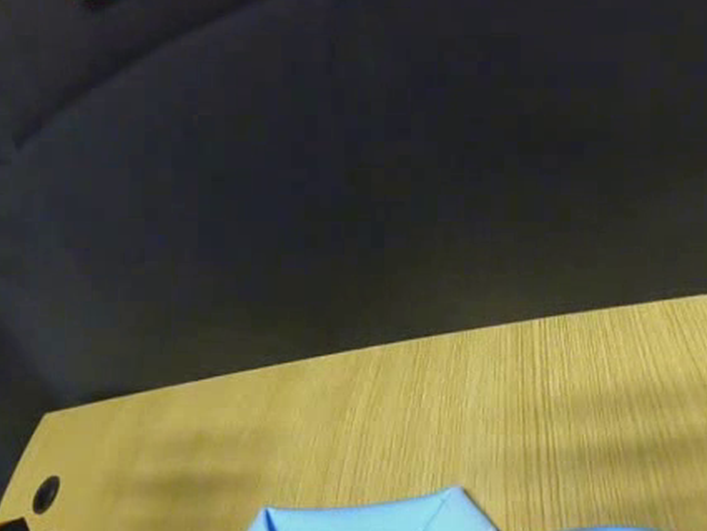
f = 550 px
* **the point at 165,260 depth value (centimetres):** 38.7
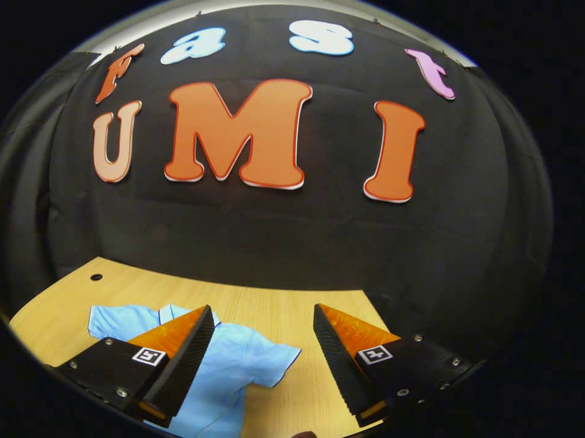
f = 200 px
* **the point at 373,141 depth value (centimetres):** 41.9
